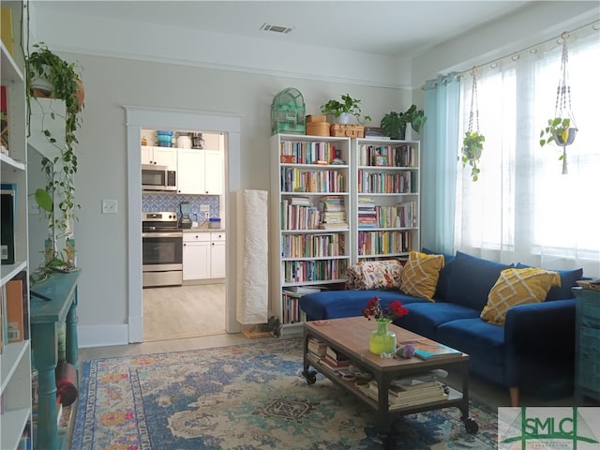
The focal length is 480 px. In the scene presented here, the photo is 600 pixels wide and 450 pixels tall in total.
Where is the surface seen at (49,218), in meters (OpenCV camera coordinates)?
(-1.72, -0.04, 3.30)

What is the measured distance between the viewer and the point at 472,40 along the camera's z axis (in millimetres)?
4508

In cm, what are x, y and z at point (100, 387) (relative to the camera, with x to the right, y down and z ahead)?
(-137, 112, 331)

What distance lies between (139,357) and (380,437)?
227 cm

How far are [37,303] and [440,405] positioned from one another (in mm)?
2077

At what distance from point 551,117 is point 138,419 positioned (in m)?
3.63

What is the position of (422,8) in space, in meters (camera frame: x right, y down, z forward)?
(1.03, -1.82, 4.05)

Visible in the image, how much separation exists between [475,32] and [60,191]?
3.84 m

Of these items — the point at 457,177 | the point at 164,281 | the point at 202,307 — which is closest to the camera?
the point at 457,177

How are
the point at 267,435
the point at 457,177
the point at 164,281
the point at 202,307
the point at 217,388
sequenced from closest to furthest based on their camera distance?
the point at 267,435, the point at 217,388, the point at 457,177, the point at 202,307, the point at 164,281

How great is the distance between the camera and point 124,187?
14.5 ft

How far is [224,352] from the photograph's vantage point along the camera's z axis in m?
4.13

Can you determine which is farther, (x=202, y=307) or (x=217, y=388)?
(x=202, y=307)

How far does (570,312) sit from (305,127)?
2877 mm

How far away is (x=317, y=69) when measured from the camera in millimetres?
5035

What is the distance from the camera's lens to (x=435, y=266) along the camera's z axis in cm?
443

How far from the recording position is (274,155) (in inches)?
189

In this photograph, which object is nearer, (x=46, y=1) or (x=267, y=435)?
(x=267, y=435)

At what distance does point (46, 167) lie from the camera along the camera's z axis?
3.28 meters

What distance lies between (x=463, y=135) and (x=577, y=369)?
2461 mm

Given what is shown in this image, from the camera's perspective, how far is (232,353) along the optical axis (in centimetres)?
407

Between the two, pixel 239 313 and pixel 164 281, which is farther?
pixel 164 281

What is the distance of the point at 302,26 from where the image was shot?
4.45m
